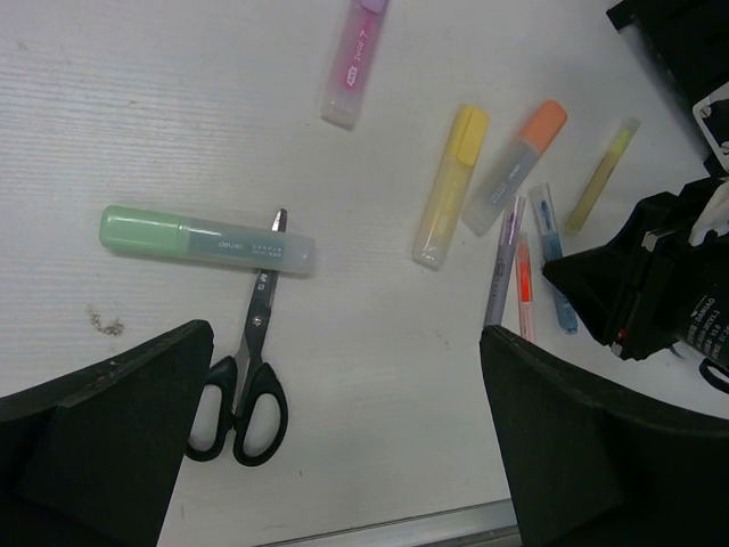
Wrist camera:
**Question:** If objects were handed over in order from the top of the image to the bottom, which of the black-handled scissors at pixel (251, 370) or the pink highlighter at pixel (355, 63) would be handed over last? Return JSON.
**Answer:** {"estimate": "the black-handled scissors"}

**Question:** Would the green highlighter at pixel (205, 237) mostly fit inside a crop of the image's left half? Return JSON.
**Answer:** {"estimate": "yes"}

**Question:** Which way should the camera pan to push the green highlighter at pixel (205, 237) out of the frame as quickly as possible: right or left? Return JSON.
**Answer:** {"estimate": "right"}

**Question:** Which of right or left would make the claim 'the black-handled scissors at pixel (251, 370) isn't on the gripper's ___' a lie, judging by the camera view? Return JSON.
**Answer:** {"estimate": "left"}

